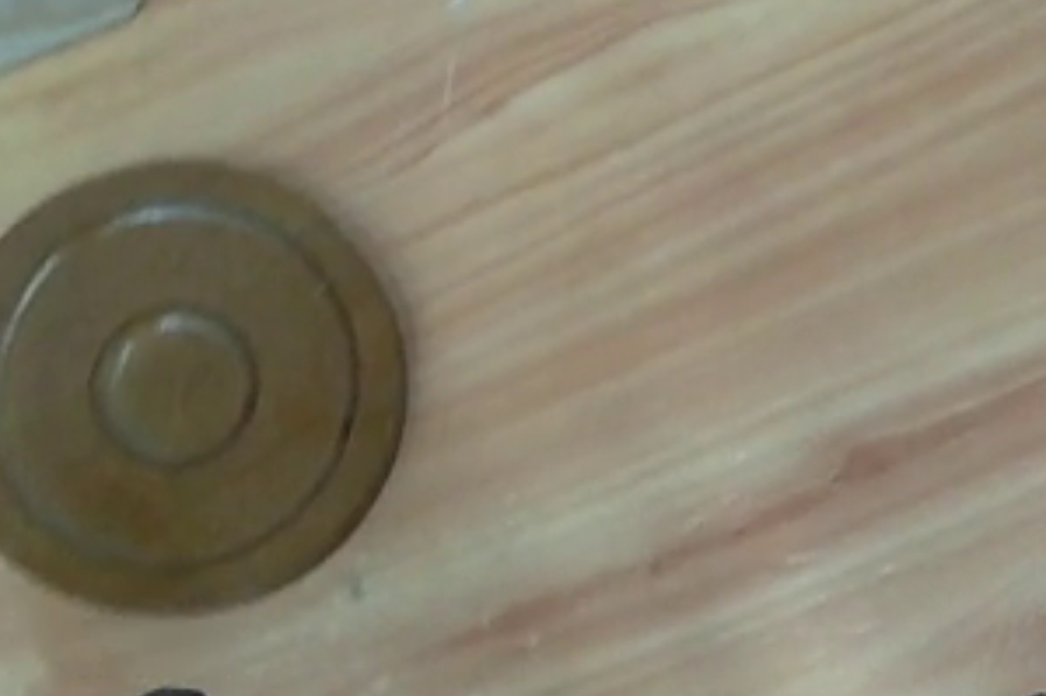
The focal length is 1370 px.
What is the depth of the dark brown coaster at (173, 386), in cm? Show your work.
Actual size ≈ 10.8 cm
Edge pixels: (171, 162), (171, 610)
Size in the image = 610 − 162 = 448 px
Distance = focal length × actual size / size in the image = 1370 × 10.8 / 448 = 33.0 cm
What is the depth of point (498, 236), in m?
0.332
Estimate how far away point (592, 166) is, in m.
0.335
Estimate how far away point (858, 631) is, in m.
0.319
